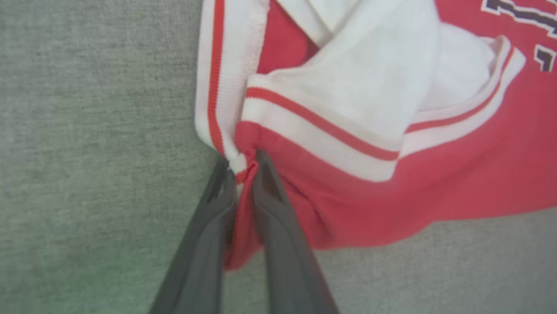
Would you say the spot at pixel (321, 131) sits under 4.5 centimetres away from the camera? no
